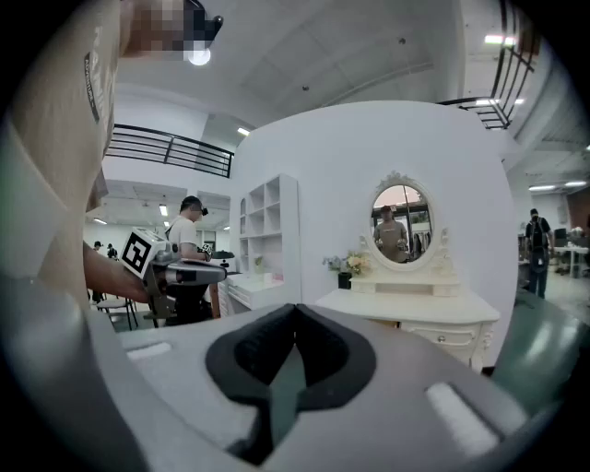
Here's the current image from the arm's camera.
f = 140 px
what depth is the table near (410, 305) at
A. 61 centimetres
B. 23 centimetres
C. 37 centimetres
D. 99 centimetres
A
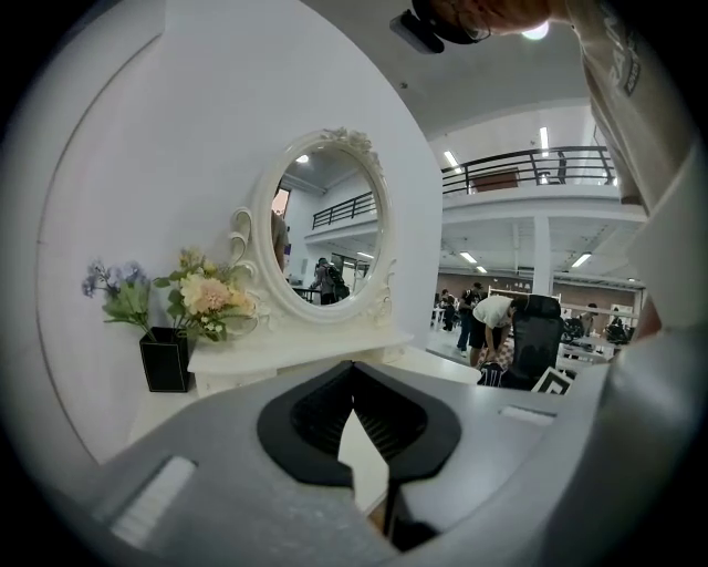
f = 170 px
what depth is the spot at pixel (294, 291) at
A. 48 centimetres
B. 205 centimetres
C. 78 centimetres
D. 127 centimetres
A
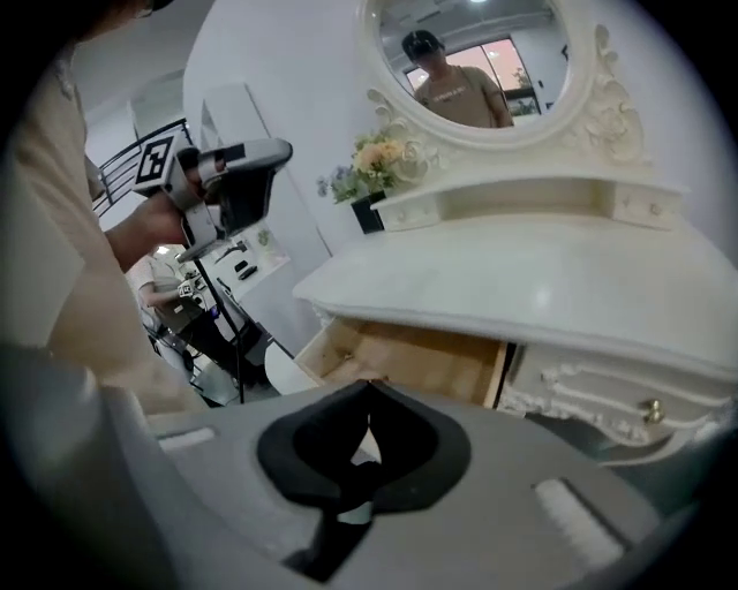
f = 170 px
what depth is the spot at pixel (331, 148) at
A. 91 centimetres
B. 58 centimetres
B
